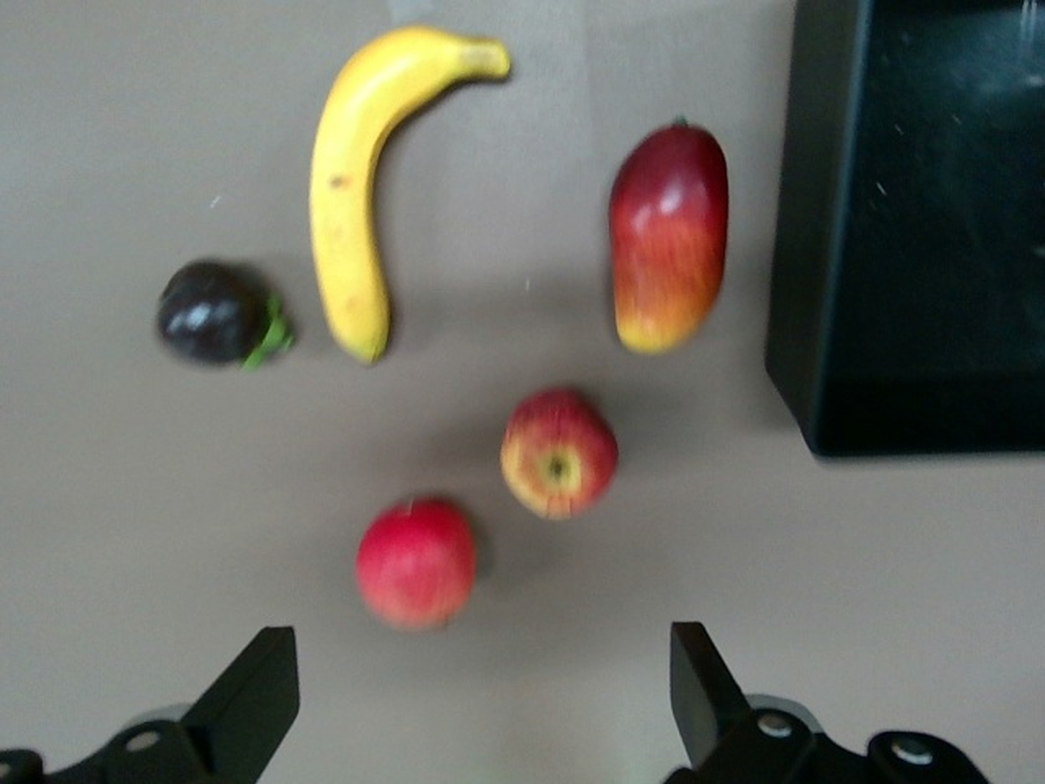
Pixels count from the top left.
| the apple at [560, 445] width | 71 mm |
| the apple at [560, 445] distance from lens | 361 mm |
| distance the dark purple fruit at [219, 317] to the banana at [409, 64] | 168 mm |
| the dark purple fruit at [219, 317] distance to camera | 345 mm |
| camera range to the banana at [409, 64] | 320 mm |
